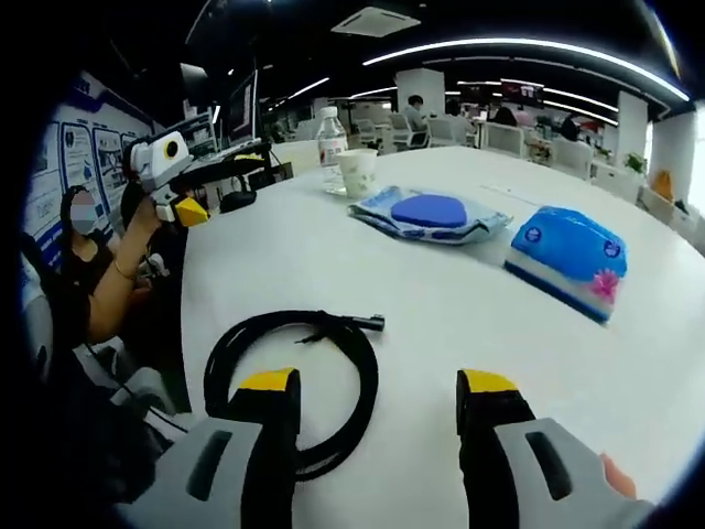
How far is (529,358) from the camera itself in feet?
0.439

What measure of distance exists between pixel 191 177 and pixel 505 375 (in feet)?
1.397

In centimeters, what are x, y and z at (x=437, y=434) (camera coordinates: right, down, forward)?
(3.9, 9.7, 10.5)

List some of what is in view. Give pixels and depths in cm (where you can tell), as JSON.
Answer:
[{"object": "cable", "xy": [369, 380]}, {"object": "wipes pack", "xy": [431, 213], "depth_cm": 29.3}]

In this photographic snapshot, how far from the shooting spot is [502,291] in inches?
7.65

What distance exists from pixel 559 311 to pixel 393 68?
5.817 metres

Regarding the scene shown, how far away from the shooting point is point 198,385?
13.2 cm

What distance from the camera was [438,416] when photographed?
0.115 meters

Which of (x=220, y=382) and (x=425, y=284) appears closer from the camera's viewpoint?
(x=220, y=382)

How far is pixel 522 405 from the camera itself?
0.064 meters

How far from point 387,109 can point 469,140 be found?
292.8 cm

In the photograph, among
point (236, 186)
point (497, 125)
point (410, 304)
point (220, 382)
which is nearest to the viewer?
point (220, 382)

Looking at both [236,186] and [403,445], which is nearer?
[403,445]

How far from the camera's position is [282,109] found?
4.268m

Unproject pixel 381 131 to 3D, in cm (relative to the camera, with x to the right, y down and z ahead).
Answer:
(18.8, -235.1, 352.8)

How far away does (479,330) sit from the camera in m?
0.164

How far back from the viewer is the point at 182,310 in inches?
8.12

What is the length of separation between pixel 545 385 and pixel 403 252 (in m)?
0.197
